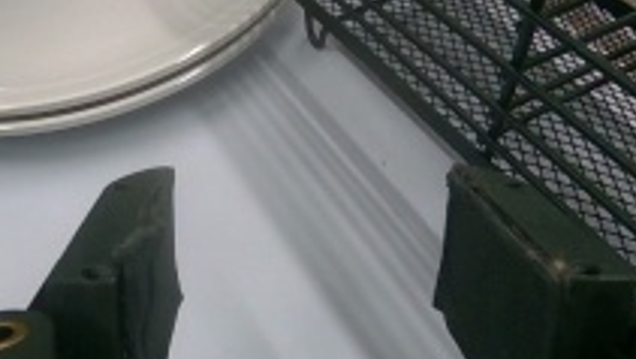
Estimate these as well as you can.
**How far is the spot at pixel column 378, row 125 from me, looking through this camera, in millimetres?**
It's roughly 220 millimetres from the lens.

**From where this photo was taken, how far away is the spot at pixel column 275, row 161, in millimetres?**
Roughly 210 millimetres.

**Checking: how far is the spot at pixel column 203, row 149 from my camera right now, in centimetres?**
Close to 21.3 centimetres.

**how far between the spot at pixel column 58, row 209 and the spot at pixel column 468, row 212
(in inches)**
Around 5.8 inches.

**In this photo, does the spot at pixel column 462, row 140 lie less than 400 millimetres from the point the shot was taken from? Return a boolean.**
true

